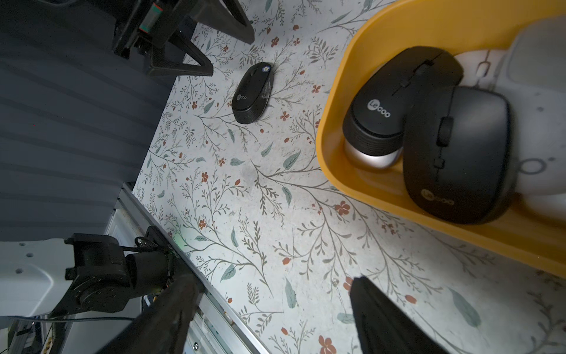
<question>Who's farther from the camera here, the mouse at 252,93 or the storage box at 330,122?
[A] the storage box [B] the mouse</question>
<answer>[B]</answer>
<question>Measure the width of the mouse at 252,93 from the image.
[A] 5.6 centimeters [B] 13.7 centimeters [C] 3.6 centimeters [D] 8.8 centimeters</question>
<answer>[A]</answer>
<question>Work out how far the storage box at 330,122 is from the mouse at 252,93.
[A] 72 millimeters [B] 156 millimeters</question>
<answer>[B]</answer>
